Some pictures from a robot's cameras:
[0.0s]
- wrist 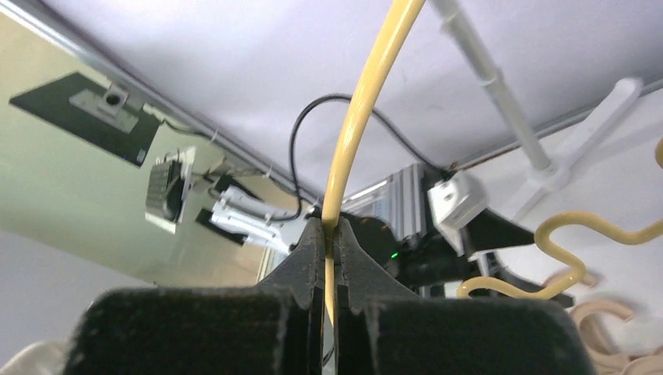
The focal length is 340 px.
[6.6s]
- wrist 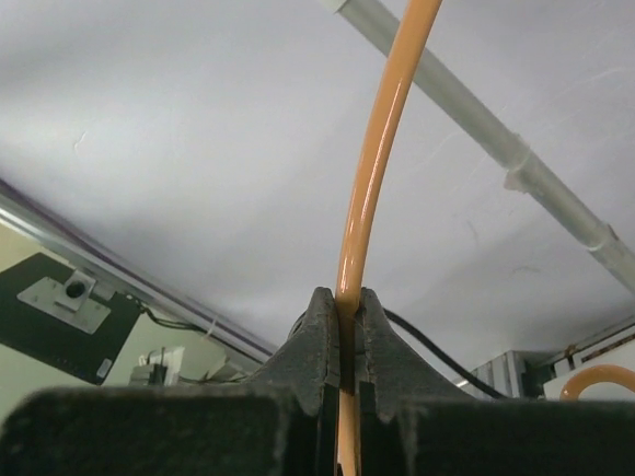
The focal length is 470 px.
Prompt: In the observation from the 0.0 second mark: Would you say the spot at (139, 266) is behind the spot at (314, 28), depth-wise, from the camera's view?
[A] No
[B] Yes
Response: B

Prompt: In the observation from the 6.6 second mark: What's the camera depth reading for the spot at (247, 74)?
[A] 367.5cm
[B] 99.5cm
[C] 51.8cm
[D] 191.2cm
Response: C

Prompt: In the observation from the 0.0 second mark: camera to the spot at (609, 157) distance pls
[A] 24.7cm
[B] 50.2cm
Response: B

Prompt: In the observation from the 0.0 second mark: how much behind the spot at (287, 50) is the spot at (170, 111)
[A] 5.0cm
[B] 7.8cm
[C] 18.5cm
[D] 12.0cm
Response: D

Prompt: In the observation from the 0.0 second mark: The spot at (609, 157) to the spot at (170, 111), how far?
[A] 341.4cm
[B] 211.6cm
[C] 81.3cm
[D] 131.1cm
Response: C

